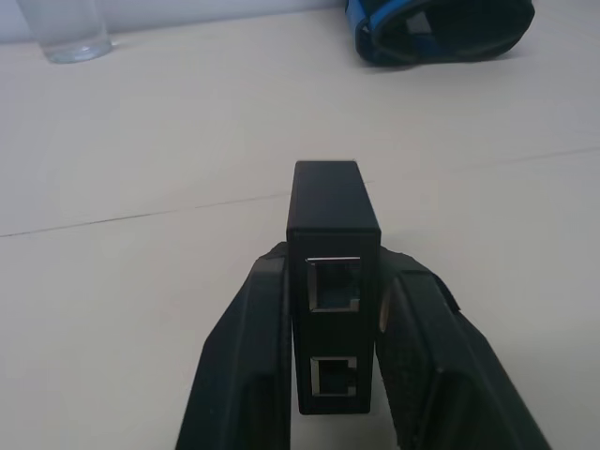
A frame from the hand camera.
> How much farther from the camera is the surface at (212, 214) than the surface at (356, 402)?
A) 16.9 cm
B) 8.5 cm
B
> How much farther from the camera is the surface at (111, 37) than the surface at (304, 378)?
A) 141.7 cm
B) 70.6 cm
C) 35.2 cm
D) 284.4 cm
C
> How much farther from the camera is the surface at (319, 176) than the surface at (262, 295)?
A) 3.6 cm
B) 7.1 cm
A
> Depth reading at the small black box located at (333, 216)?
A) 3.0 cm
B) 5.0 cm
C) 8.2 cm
C
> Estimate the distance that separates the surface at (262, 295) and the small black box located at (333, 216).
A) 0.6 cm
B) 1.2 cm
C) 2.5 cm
C
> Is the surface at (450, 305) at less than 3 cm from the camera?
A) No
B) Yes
A
